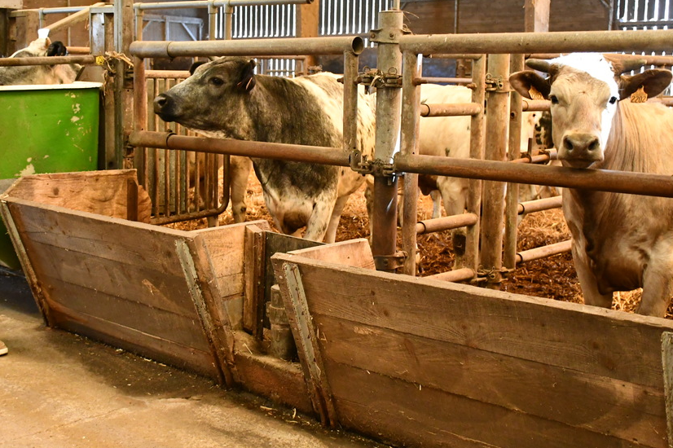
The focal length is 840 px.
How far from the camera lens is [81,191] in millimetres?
3977

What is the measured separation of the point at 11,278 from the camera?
4858mm

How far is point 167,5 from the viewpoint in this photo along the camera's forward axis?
580 cm

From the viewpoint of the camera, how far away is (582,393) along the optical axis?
208 cm

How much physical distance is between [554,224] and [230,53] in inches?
174

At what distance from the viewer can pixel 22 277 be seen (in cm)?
490

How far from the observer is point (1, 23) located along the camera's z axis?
21.2 feet

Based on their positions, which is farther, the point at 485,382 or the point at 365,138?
the point at 365,138

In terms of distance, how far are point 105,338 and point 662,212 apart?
2.29 meters

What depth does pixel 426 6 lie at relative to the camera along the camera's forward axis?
51.2 feet

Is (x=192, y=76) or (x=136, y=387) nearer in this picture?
(x=136, y=387)

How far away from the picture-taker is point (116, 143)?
429 cm

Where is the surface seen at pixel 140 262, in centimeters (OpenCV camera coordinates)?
(-72, 14, 306)

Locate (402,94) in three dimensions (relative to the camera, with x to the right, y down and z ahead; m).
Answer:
(0.24, -0.48, 3.12)

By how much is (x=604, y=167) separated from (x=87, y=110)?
8.40 feet

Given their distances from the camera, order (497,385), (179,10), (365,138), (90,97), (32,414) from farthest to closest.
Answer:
(179,10)
(365,138)
(90,97)
(32,414)
(497,385)

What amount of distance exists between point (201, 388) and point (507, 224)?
2.14 metres

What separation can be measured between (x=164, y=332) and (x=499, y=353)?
4.91 ft

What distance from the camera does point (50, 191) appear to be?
12.5ft

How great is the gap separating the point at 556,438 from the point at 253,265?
1.37 meters

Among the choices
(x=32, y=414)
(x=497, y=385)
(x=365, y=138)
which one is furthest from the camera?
(x=365, y=138)

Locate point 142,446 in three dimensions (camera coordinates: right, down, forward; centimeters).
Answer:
(-61, 69, 263)

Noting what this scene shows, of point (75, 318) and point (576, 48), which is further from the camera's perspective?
point (75, 318)
